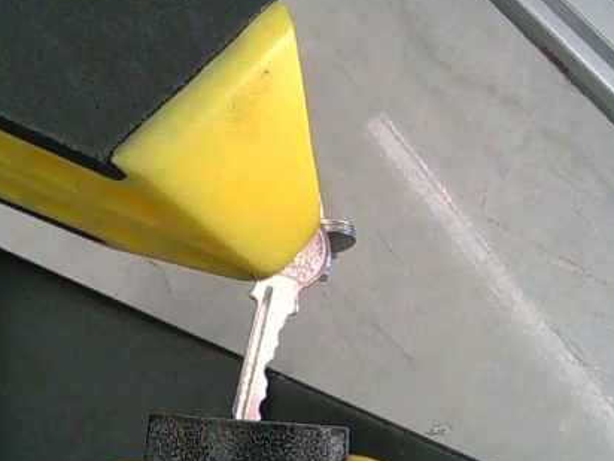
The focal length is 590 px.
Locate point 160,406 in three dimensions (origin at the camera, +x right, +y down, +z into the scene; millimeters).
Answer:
(-27, 32, 104)

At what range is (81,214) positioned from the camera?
0.100 m

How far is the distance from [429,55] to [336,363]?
0.583 feet

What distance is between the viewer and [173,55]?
0.076 meters

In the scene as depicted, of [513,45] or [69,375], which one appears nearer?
[69,375]

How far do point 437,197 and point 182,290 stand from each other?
137mm

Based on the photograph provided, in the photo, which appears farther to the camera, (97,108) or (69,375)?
(69,375)

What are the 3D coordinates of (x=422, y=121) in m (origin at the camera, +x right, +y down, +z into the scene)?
(0.060, -0.057, 0.323)

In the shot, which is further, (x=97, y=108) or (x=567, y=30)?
(x=567, y=30)

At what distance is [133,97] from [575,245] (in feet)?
0.888

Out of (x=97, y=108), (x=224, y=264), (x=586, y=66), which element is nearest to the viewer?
(x=97, y=108)

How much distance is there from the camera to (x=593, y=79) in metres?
0.330

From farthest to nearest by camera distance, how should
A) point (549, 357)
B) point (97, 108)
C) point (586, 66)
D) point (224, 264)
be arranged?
point (586, 66), point (549, 357), point (224, 264), point (97, 108)

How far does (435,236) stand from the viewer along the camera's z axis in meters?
0.299

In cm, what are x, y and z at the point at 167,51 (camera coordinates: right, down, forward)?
(-1.8, -2.3, 7.6)

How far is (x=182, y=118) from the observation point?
0.076m

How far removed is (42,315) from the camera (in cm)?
11.1

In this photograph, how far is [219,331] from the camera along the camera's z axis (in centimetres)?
28.2

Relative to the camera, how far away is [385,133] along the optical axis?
32.1cm

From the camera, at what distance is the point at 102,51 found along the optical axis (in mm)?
73

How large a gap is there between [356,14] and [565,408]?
23.5cm

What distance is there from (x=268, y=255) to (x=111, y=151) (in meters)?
0.034
